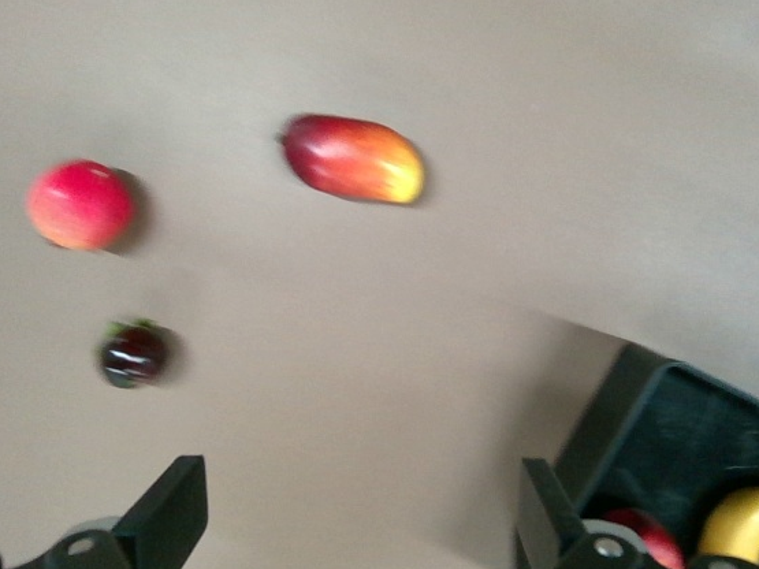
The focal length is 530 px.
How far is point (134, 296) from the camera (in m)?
0.519
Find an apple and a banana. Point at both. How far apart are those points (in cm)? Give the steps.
Apple: at (80, 203), depth ≈ 44.7 cm
Banana: at (741, 525), depth ≈ 43.4 cm
Difference across the image ≈ 61.6 cm
Depth difference = 44.7 - 43.4 = 1.3 cm
Straight-line distance = √(difference across the image² + depth difference²) = √(61.6² + 1.3²) = 61.6 cm
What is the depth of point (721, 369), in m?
0.462
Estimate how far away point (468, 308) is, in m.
0.481
